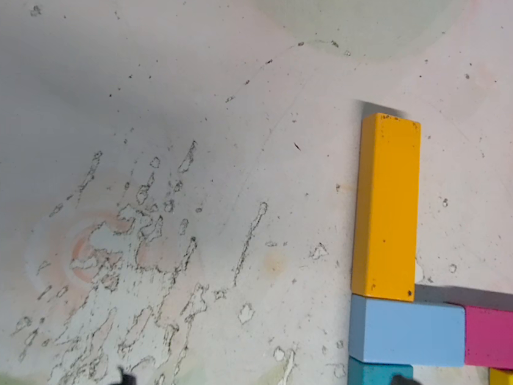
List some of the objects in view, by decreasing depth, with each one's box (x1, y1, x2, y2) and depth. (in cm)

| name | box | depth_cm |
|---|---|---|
| yellow block | [351, 114, 421, 301] | 20.9 |
| light blue block | [349, 295, 465, 367] | 20.3 |

